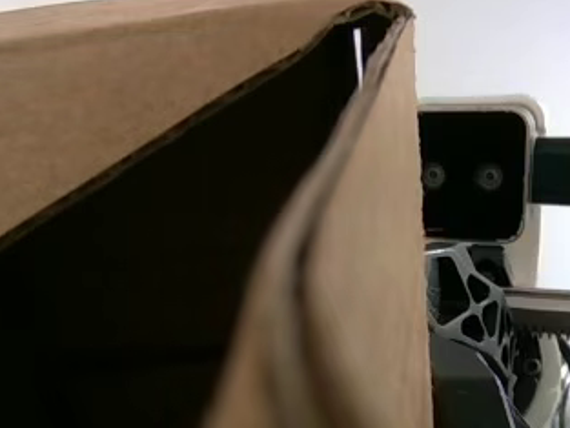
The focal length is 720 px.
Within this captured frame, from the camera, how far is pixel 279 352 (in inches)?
1.94

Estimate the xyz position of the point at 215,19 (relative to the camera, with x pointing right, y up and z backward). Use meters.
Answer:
(-0.005, 0.015, -0.056)

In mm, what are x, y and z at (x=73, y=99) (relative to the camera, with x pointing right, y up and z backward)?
(-15, 8, -54)

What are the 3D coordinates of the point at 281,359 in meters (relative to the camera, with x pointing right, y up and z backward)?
(0.000, -0.010, -0.049)

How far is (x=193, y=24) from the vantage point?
0.06 m

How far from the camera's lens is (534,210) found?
0.683 ft

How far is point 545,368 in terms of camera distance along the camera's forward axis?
198 millimetres

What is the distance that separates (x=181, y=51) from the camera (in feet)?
0.18

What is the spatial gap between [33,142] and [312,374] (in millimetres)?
26

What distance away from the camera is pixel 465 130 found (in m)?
0.21

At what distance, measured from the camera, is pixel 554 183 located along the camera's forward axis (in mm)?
207

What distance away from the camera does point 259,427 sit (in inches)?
1.89

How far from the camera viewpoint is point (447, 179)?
21.5 centimetres
